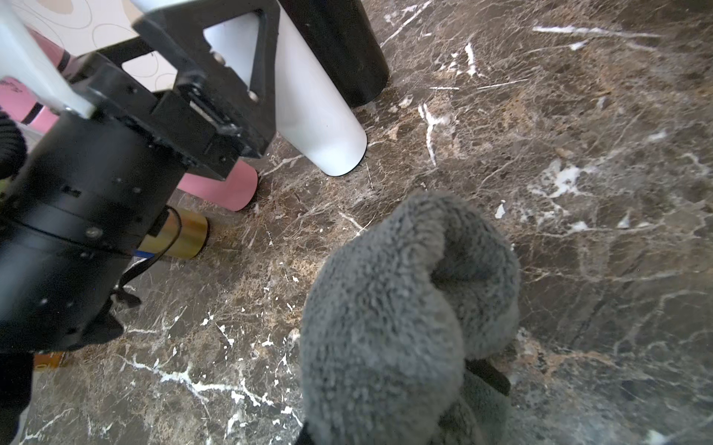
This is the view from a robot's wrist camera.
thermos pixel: (319, 115)
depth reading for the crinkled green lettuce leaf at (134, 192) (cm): not visible
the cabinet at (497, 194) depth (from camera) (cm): not found
